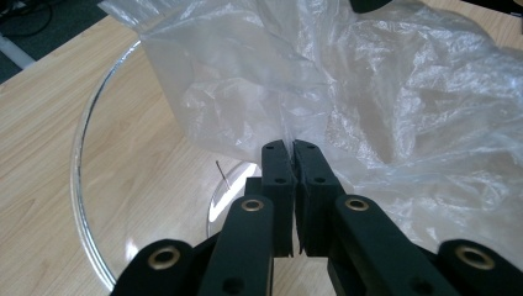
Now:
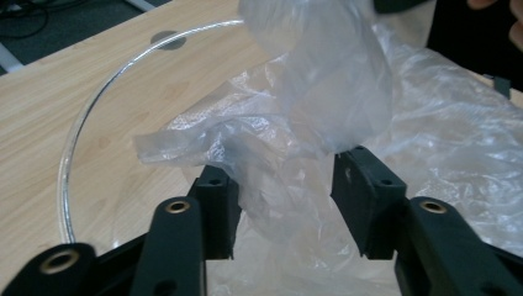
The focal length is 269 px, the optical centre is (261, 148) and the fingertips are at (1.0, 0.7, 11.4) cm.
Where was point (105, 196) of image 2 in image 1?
[132, 176]
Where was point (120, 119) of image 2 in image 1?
[135, 101]
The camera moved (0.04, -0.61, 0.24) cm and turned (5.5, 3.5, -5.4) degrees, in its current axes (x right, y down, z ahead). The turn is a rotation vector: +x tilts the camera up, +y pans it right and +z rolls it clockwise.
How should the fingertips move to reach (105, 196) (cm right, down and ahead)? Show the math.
In image 1: (132, 176)
Lens distortion: small
Without the rotation = (132, 176) rotated by (-5.5, -3.5, 5.4) degrees = (106, 190)
Parallax in y = 190 - 196 = -6 px, too small to triangulate
Depth ≈ 24.9 cm
Right of the camera ≈ -14.6 cm
Down from the camera ≈ 4.5 cm
Offset = (right, down, depth) - fingertips = (-14.6, 4.5, 24.9) - (1.0, 0.7, 11.4) = (-15.6, 3.8, 13.5) cm
Would the fingertips close on that exact spot? no
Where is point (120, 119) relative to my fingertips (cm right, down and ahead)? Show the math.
In image 1: (135, 101)
Lens distortion: small
Without the rotation = (135, 101) rotated by (-5.5, -3.5, 5.4) degrees = (120, 114)
Parallax in y = 114 - 119 = -5 px, too small to triangulate
Depth ≈ 30.3 cm
Right of the camera ≈ -16.1 cm
Down from the camera ≈ -3.4 cm
Offset = (right, down, depth) - fingertips = (-16.1, -3.4, 30.3) - (1.0, 0.7, 11.4) = (-17.1, -4.1, 18.9) cm
Would the fingertips close on that exact spot? no
